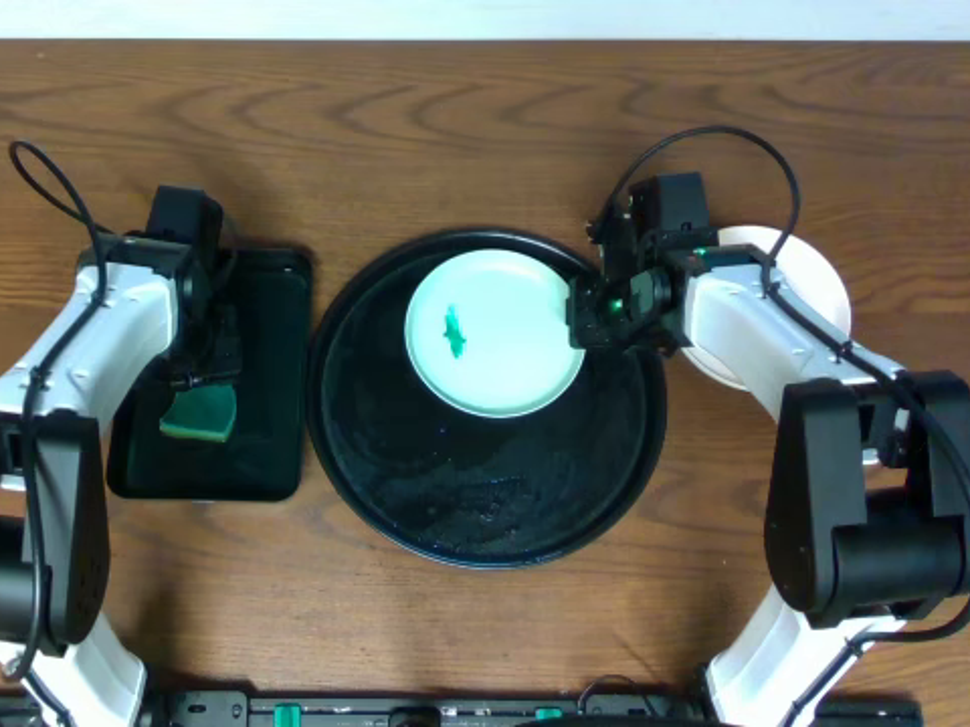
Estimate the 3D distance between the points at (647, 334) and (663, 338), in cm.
6.2
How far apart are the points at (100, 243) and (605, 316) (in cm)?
45.2
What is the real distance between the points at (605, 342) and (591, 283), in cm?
5.6
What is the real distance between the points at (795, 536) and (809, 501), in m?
0.029
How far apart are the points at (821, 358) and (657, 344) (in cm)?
33.2
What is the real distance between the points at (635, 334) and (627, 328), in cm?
1.0
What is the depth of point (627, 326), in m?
0.816
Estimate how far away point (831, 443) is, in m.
0.480
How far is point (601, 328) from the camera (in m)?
0.851
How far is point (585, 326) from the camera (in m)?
0.847
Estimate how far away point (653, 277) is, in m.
0.692
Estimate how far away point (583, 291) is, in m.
0.849
